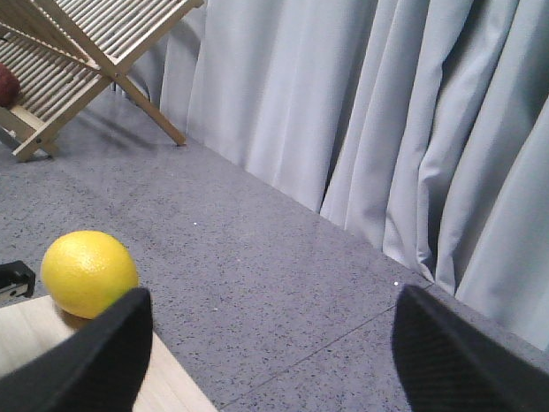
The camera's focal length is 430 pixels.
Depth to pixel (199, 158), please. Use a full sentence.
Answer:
Pixel (199, 158) sits 797 mm from the camera.
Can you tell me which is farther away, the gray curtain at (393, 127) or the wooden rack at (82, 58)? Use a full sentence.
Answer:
Of the gray curtain at (393, 127) and the wooden rack at (82, 58), the one with the larger depth is the wooden rack.
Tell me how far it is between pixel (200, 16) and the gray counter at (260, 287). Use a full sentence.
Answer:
Pixel (200, 16) and the gray counter at (260, 287) sit about 550 mm from each other.
